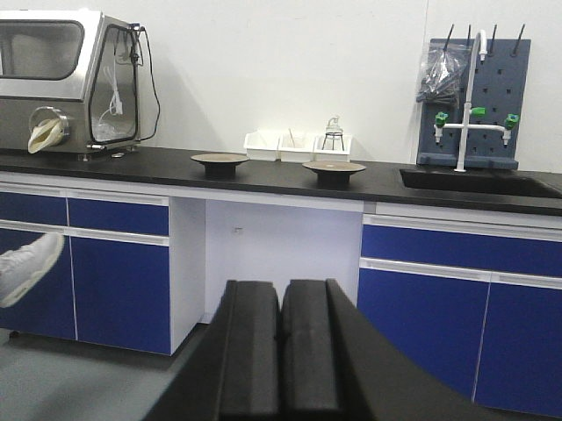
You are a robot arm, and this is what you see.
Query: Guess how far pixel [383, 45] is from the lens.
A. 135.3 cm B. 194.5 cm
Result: B
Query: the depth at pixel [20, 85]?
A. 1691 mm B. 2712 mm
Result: A
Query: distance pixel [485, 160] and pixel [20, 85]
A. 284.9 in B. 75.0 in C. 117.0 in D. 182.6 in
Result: B
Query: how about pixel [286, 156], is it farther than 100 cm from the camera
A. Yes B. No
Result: A
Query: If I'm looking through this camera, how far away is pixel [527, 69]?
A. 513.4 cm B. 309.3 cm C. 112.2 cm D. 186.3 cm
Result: D
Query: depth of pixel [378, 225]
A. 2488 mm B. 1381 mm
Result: B
